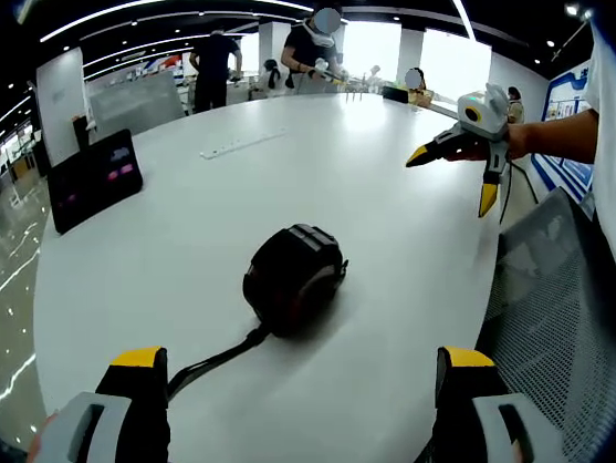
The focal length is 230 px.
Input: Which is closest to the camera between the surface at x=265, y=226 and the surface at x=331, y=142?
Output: the surface at x=265, y=226
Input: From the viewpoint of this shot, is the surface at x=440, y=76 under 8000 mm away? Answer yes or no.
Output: yes
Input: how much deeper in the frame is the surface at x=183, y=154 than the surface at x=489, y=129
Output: 290 mm
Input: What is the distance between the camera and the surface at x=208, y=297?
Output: 223 mm
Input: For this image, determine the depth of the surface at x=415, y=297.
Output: 234 mm
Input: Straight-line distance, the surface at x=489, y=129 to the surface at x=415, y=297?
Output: 261 mm
